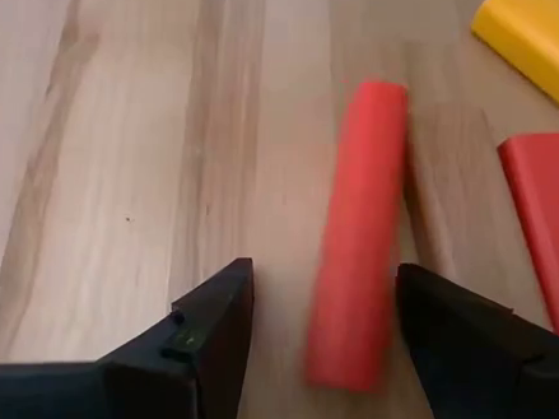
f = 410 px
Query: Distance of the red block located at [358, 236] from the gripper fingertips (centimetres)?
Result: Approximately 1.6 centimetres.
